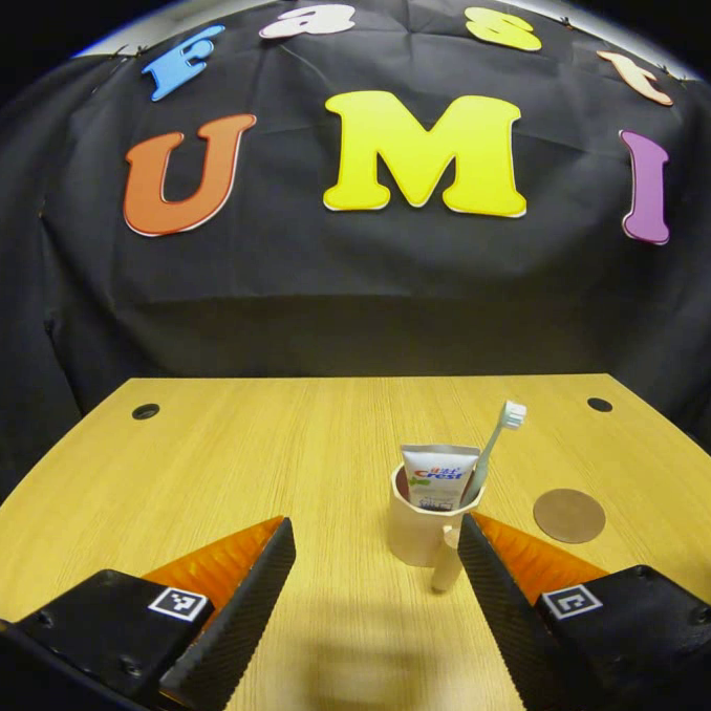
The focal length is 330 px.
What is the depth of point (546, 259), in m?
0.492
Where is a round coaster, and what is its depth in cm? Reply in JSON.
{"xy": [568, 512], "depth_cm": 31.0}
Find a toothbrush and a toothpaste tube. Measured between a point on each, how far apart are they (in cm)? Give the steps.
Toothbrush: pixel (475, 483), depth ≈ 22.1 cm
Toothpaste tube: pixel (438, 465), depth ≈ 20.9 cm
Offset in the image plane ≈ 3.5 cm
Depth offset = 22.1 - 20.9 = 1.2 cm
Total distance = sqrt(offset in the image plane^2 + depth offset^2) = sqrt(3.5^2 + 1.2^2) = 3.7 cm
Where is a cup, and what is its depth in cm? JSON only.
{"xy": [414, 528], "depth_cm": 23.2}
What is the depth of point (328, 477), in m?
0.373
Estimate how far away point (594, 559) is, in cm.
24.5
